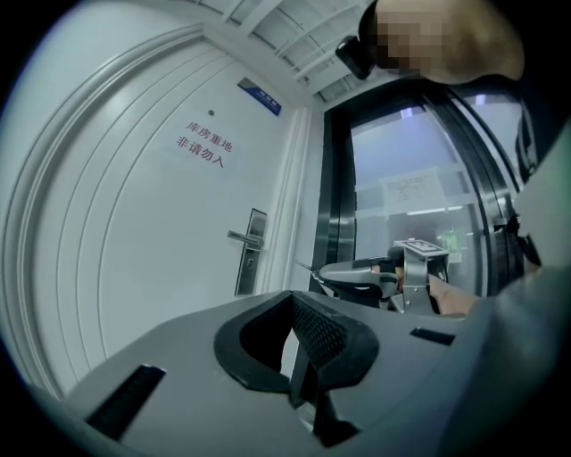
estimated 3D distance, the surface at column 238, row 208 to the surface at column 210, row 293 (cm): 30
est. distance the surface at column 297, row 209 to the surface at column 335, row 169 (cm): 52
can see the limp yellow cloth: false
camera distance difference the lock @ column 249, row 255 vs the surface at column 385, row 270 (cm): 33
